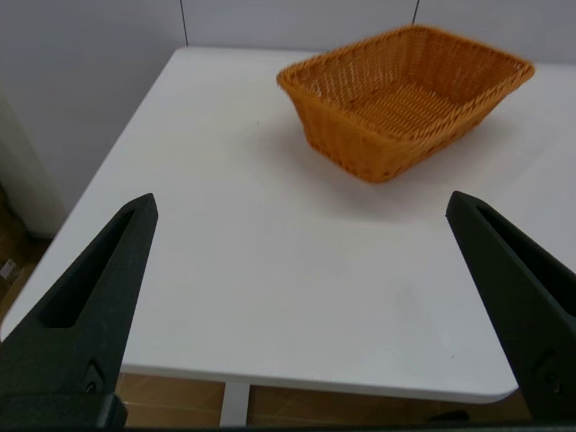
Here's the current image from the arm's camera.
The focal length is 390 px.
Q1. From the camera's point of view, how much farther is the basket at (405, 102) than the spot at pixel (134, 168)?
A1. 12.7 centimetres

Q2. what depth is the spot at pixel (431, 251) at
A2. 38.1 centimetres

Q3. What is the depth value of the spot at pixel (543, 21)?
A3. 66.1 centimetres

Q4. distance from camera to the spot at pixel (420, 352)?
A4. 30.6 centimetres

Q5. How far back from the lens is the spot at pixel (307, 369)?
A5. 29.2 centimetres

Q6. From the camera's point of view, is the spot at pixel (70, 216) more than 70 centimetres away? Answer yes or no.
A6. no

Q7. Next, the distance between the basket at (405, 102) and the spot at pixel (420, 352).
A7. 39.2 centimetres

